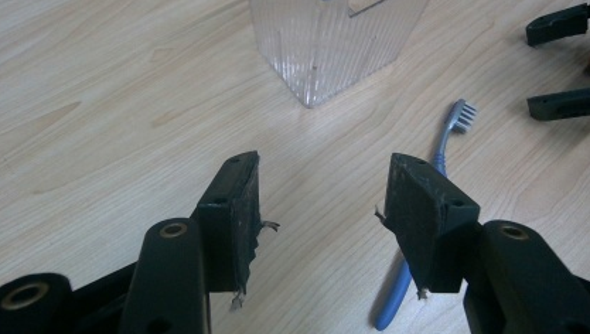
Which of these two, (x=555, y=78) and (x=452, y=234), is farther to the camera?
(x=555, y=78)

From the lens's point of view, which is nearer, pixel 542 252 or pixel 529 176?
pixel 542 252

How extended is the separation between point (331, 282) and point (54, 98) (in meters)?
0.252

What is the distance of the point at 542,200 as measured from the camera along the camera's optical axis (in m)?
0.224

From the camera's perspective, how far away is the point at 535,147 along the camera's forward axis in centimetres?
24.1

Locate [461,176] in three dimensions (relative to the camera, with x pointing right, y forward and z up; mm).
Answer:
(125, 229, -7)

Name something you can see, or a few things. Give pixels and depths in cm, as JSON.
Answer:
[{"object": "toothbrush", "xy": [396, 296], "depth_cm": 18.9}]

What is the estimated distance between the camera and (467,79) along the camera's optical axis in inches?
10.34

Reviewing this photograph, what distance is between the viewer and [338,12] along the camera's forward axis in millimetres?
159

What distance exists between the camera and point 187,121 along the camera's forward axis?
237 mm

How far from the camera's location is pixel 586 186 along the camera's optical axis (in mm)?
230

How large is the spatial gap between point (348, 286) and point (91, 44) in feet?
0.933

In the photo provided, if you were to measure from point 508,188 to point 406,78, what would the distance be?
117mm

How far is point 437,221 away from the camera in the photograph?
75 mm

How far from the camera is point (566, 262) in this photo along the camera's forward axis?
0.681ft

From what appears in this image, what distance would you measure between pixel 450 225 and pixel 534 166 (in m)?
0.218

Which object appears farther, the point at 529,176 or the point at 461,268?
the point at 529,176

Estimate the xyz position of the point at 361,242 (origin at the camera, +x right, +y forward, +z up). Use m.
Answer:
(0.045, 0.208, -0.051)
